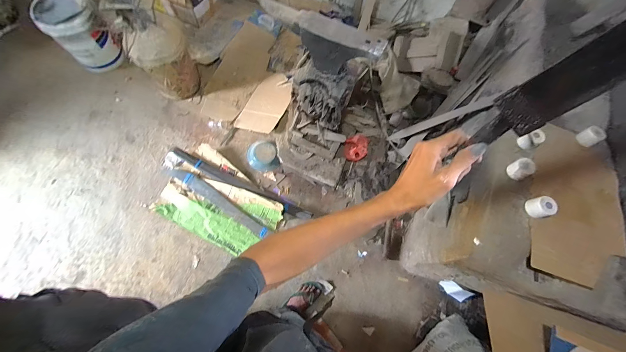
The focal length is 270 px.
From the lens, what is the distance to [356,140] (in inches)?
62.25

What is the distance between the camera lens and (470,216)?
1.020m

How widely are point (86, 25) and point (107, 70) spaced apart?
0.920ft

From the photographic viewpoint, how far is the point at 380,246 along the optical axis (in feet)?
5.022

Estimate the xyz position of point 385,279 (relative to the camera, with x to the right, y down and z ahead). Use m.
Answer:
(0.405, 0.580, 1.494)

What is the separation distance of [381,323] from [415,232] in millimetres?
512

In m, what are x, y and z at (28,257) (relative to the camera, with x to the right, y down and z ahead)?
(-1.530, 0.439, 1.439)

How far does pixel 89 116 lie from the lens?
177.6 cm

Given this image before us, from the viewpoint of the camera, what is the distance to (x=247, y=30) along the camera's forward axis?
76.66 inches

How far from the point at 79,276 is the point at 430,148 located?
1.830 m

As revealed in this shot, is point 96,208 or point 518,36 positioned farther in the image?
point 96,208

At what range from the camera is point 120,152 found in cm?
166.7

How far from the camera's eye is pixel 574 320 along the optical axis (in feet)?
3.222

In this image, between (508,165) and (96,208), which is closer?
(508,165)

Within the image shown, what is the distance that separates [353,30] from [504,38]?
96.4 centimetres

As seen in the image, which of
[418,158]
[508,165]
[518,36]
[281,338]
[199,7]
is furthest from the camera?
[199,7]

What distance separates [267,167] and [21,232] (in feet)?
4.467

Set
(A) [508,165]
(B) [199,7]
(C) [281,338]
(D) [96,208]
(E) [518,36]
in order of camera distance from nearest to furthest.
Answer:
(C) [281,338]
(A) [508,165]
(E) [518,36]
(D) [96,208]
(B) [199,7]

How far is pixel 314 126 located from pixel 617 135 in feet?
4.590

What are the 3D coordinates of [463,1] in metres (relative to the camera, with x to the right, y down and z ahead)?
(0.845, -0.981, 1.505)

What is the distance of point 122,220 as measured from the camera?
4.952 ft

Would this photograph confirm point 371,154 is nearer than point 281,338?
No

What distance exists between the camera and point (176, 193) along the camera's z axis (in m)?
1.573
